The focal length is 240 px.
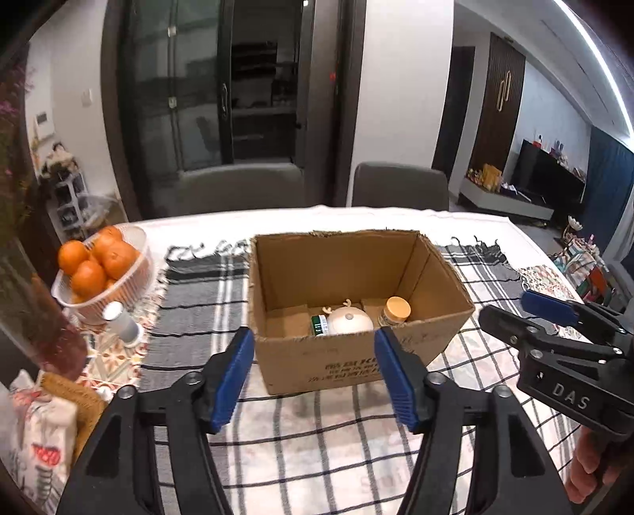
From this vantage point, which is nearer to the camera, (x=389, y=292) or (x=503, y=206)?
(x=389, y=292)

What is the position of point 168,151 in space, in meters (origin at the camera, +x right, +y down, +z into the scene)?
(-0.940, -0.761, 1.233)

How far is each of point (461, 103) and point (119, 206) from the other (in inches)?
139.60

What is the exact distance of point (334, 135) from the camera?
1.43 metres

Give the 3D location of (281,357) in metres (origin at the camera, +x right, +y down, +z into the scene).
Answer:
(-0.030, 0.080, 0.211)

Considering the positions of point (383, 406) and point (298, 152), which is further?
point (298, 152)

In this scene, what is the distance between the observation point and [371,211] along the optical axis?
2.200 feet

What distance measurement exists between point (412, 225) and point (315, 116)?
116.9cm

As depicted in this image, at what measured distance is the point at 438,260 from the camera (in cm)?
28.8

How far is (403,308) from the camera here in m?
0.35

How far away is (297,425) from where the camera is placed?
26.0cm

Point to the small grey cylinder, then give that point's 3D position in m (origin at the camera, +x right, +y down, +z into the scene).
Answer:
[122, 319], at (-0.295, 0.077, 0.285)

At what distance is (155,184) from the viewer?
4.459ft

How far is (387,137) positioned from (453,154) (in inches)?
72.68

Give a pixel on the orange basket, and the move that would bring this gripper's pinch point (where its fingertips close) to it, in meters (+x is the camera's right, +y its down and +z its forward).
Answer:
(131, 253), offset (-0.322, -0.063, 0.212)

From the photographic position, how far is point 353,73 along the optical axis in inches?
39.64

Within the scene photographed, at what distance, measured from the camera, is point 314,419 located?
0.876ft

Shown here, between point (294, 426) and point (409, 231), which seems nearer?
point (294, 426)

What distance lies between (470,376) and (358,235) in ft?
0.95
